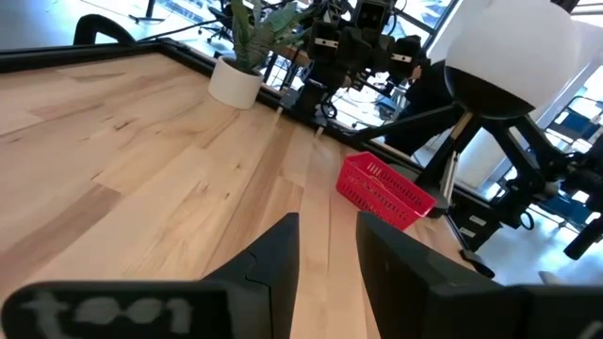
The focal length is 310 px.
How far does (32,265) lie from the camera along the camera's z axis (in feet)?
0.68

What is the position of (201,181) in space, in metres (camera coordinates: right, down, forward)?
(-0.125, 0.010, 0.373)

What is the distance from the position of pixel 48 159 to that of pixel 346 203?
0.38 m

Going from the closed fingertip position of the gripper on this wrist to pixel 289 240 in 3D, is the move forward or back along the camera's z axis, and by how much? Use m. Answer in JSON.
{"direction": "back", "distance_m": 0.028}

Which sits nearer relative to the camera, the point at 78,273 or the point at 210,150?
the point at 78,273

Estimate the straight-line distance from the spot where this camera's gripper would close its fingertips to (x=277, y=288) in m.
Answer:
0.05

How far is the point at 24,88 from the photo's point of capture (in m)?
0.36

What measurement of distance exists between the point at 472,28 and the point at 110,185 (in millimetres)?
584

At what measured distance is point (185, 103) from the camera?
0.54m

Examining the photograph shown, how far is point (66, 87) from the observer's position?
1.336 feet

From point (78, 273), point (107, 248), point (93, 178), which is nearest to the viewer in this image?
point (78, 273)

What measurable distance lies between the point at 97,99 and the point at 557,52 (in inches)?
27.08

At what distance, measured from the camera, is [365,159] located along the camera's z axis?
564 mm

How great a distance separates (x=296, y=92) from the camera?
31.31 inches

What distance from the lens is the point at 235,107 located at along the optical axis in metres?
0.63

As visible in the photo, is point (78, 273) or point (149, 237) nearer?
point (78, 273)

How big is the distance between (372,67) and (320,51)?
0.307ft

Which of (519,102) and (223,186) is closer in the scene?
(223,186)

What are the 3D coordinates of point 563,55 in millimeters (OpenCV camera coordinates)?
(407, -184, 472)

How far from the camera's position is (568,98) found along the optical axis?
11.609 feet

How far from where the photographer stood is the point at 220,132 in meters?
0.51

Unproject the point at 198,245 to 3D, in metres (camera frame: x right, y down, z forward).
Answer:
(-0.100, 0.069, 0.288)

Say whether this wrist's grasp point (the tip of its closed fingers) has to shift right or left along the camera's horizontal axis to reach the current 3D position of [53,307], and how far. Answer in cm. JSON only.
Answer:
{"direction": "left", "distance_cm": 3.9}

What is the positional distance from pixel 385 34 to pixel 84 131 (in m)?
0.50

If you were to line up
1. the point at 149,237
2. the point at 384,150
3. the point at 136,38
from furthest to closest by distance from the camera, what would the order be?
the point at 384,150, the point at 136,38, the point at 149,237

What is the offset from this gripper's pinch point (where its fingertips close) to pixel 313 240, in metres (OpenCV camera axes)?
(0.002, 0.064, 0.267)

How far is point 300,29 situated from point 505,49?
0.36 m
